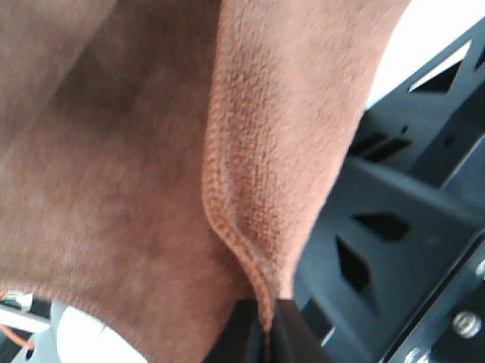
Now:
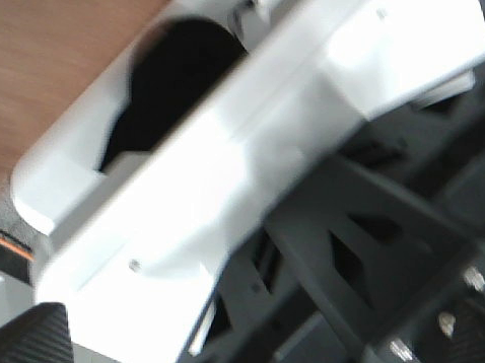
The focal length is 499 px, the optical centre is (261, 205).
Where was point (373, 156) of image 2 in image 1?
[377, 148]
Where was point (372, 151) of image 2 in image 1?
[375, 143]
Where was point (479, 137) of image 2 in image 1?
[480, 108]
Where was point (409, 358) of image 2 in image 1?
out of view
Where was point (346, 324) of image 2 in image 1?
[358, 340]
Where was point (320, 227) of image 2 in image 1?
[326, 234]
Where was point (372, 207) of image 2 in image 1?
[376, 204]
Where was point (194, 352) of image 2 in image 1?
out of view
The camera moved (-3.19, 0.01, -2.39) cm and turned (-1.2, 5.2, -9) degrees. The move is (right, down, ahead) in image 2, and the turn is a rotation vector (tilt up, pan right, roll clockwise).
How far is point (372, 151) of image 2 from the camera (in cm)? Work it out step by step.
Match in image 1: (375, 143)
Lens distortion: small
Without the rotation = (375, 143) rotated by (1.2, -5.2, 9) degrees = (338, 148)
Disparity in x = 338 - 372 = -34 px
Pixels from centre = 338 - 261 = 77 px
Depth = (focal length * move right - pixels from centre * move ahead) / disparity = (499 * (-3.19) - 77 * (-2.39)) / (-34) = (-1591.81 - (-184.03)) / (-34) = -1407.78 / (-34) = 41.4 cm
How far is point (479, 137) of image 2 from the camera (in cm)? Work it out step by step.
Match in image 1: (480, 108)
Lens distortion: small
Without the rotation = (480, 108) rotated by (1.2, -5.2, 9) degrees = (441, 132)
Disparity in x = 441 - 479 = -38 px
Pixels from centre = 441 - 261 = 180 px
Depth = (focal length * move right - pixels from centre * move ahead) / disparity = (499 * (-3.19) - 180 * (-2.39)) / (-38) = (-1591.81 - (-430.2)) / (-38) = -1161.61 / (-38) = 30.6 cm
